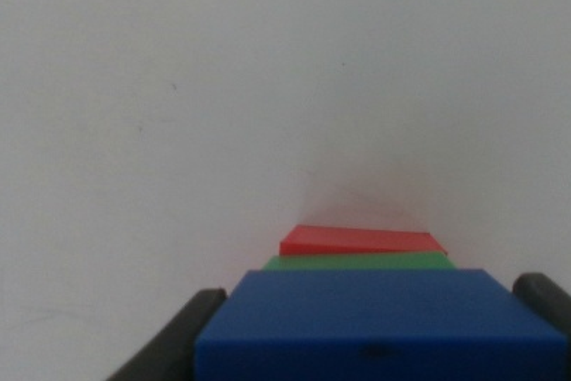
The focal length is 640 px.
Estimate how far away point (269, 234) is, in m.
0.238
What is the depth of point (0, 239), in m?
0.237
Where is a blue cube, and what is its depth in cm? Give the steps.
Position in the image: (350, 345)
Edge pixels: (196, 346), (566, 346)
Span in pixels = 566 − 196 = 370 px
Physical span ≈ 5.4 cm
Distance = focal length × physical span / span in pixels = 640 × 5.4 / 370 = 9.3 cm
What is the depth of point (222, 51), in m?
0.237
